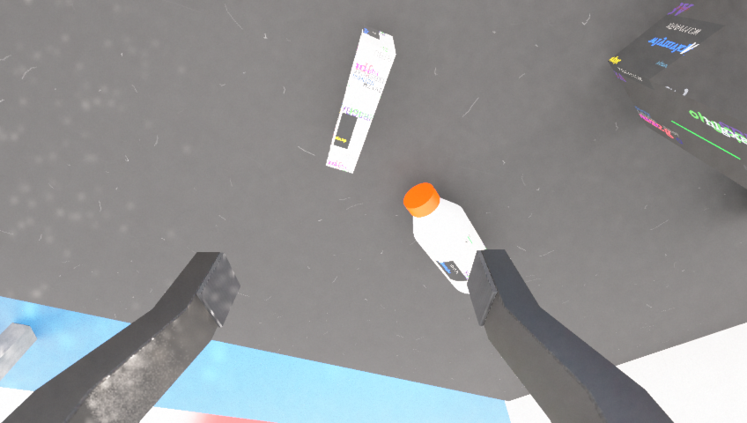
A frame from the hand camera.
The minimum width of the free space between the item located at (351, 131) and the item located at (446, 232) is 0.063 meters.
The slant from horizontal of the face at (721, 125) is 90 degrees.
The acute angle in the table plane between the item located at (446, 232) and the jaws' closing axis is 57 degrees.
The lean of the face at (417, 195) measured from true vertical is 0 degrees.
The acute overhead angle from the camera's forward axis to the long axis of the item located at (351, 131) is 19 degrees.
